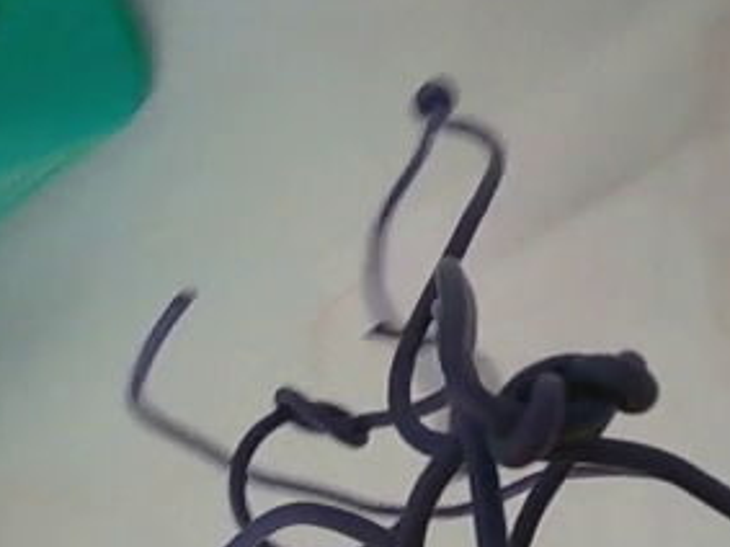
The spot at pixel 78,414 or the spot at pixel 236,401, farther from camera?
The spot at pixel 78,414.
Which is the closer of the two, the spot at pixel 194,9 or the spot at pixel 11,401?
The spot at pixel 194,9.
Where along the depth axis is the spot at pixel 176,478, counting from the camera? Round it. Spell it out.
Thirty centimetres.
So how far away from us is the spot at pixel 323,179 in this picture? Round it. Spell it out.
Twenty-three centimetres.
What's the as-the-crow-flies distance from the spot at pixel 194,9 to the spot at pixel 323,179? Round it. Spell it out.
Five centimetres.
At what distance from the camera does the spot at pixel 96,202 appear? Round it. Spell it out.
Twenty-nine centimetres.
